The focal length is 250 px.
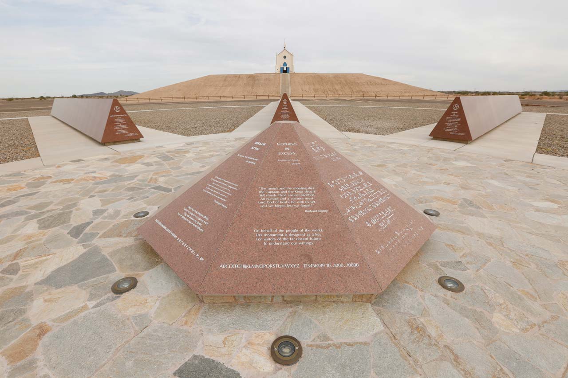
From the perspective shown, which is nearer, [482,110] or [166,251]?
[166,251]

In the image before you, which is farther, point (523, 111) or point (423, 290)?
point (523, 111)

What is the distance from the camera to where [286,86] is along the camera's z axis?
53.6 m

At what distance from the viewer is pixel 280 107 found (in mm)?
11281

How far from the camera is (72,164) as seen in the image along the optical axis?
275 inches

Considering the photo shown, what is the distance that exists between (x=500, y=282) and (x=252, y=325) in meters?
2.72

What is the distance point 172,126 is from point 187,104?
1932 centimetres

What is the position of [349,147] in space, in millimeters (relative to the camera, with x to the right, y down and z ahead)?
(2266, -1454, 8812)

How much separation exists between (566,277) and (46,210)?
7556mm

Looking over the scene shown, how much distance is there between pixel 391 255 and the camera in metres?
2.78

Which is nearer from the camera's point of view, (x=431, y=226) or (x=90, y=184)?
(x=431, y=226)

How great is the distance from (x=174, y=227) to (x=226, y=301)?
119cm

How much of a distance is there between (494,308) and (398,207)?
4.61 feet

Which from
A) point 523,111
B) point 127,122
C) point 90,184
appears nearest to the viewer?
point 90,184

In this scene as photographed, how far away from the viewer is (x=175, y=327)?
7.55 ft

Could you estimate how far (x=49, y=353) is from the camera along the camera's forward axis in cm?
208

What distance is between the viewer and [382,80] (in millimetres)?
60875

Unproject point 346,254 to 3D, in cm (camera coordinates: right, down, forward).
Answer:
(65, 68, 263)

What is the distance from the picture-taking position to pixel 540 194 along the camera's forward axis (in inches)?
195

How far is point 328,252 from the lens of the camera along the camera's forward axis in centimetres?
264

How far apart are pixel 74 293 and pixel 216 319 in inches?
64.0

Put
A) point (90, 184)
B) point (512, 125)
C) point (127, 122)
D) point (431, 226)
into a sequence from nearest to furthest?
point (431, 226) → point (90, 184) → point (127, 122) → point (512, 125)

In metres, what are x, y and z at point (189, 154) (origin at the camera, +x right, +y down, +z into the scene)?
(-3.02, -1.11, 8.07)
